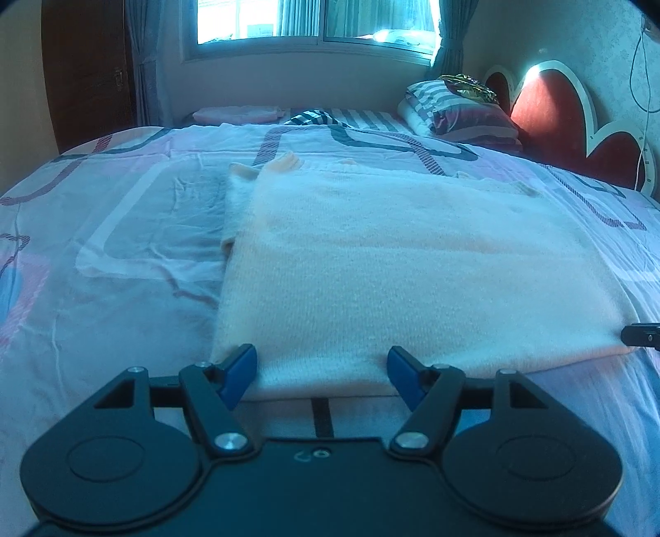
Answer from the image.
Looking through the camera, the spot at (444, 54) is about 1458 mm away.
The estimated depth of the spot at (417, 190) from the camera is 293 mm.
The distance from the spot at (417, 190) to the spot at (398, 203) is 39 mm.
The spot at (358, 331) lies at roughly 171 mm from the camera.
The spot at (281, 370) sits 148 mm from the camera.
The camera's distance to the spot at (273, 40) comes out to 1463 mm.
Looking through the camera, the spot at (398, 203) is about 272 mm away.
